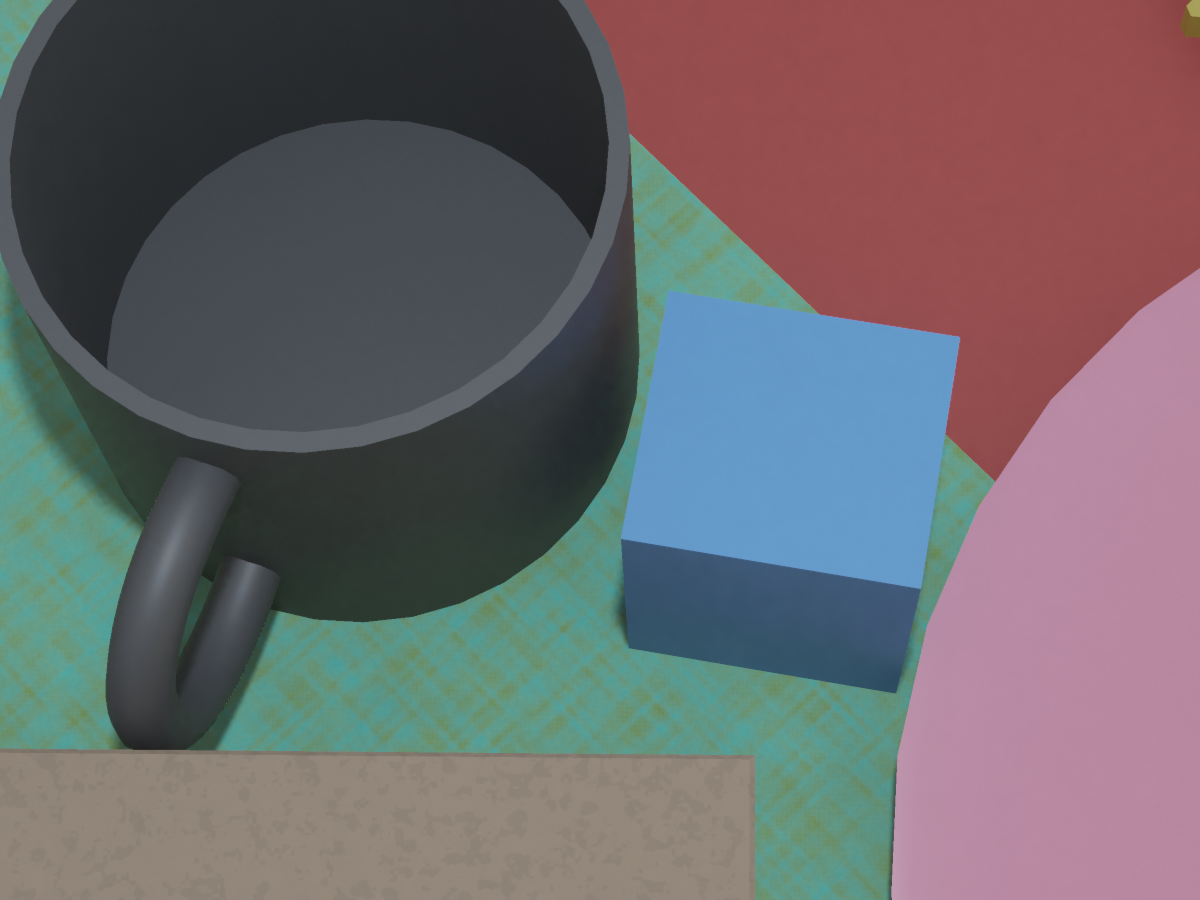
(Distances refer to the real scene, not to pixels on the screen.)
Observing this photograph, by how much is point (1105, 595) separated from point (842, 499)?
0.199 feet

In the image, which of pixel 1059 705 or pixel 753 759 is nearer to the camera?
pixel 753 759

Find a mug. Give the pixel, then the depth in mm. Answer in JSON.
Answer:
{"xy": [322, 299], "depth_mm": 496}

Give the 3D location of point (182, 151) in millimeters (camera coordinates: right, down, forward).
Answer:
(-69, -49, 491)

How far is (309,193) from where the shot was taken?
50.2 centimetres

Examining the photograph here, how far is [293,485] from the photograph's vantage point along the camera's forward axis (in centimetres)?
41.9

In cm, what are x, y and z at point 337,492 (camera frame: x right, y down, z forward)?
(-3.7, 0.6, 42.2)

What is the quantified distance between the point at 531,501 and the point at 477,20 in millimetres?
75

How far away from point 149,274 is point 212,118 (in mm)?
29

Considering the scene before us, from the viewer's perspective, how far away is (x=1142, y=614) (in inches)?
18.33

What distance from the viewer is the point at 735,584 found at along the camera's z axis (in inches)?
17.16

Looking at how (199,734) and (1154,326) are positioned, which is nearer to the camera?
(199,734)

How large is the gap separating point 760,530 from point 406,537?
0.181 feet

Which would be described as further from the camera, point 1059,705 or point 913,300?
point 913,300

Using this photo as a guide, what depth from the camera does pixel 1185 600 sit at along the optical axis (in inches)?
18.39

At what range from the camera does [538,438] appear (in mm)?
437

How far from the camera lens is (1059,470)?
0.469m

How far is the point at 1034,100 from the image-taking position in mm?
511
